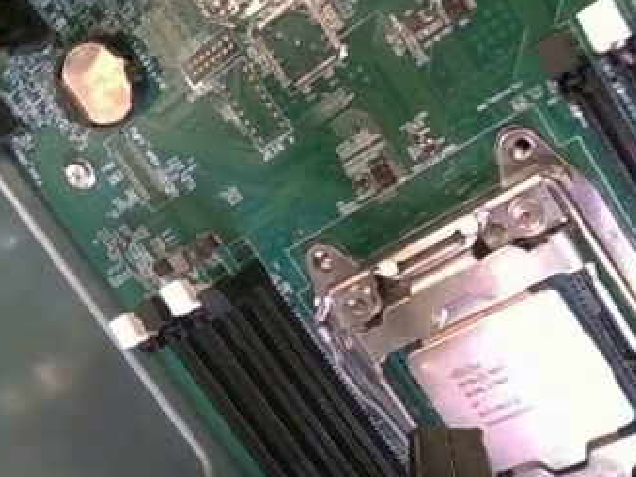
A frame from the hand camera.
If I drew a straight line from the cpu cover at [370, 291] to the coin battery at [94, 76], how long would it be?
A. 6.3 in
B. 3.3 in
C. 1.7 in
B. 3.3 in
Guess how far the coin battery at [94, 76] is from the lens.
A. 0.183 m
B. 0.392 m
A. 0.183 m
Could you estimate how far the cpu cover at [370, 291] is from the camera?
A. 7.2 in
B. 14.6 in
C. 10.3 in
A. 7.2 in
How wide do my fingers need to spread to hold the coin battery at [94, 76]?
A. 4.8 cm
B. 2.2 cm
B. 2.2 cm
